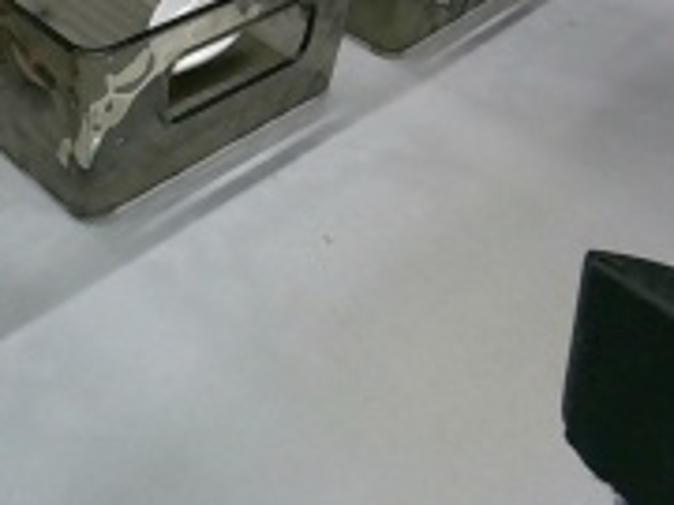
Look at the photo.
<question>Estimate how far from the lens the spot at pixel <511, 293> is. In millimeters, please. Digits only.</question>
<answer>322</answer>
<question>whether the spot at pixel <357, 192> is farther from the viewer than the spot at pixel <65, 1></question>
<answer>no</answer>
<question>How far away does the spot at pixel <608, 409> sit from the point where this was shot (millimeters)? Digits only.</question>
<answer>98</answer>
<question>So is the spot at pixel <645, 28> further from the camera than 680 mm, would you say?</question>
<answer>no</answer>
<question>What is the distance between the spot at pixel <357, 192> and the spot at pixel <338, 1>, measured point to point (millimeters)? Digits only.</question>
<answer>80</answer>
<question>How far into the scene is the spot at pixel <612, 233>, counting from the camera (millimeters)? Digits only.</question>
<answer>360</answer>
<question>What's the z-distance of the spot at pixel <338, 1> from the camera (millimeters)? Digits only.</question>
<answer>340</answer>
